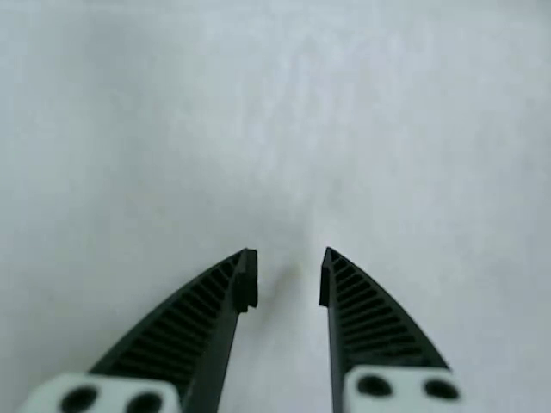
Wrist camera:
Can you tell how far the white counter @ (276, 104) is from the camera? About 15.1 cm.
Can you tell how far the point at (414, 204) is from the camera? About 13.9 cm.
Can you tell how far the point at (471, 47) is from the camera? About 14.0 cm.
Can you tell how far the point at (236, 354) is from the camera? About 14.6 cm.
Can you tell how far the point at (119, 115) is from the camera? About 16.3 cm.
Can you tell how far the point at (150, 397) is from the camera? About 6.9 cm.
